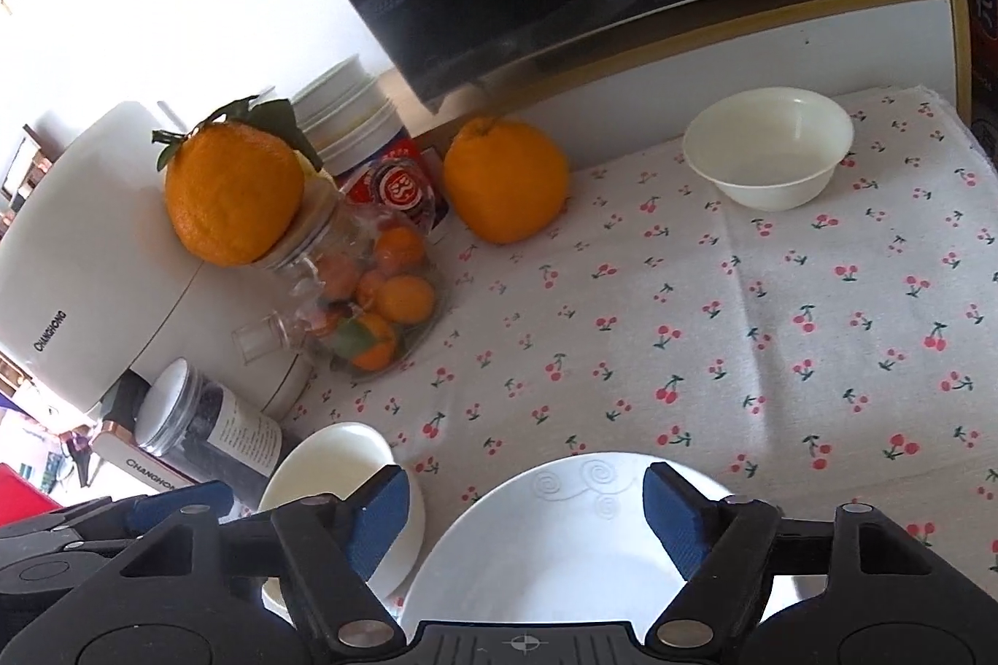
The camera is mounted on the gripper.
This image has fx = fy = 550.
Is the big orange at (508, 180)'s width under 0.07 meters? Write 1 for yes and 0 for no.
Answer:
0
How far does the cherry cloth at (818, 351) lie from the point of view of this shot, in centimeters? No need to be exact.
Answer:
The depth is 26 centimeters.
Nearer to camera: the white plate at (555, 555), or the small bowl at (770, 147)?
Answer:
The white plate is closer to the camera.
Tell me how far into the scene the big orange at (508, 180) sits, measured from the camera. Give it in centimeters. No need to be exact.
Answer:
Maybe 37 centimeters.
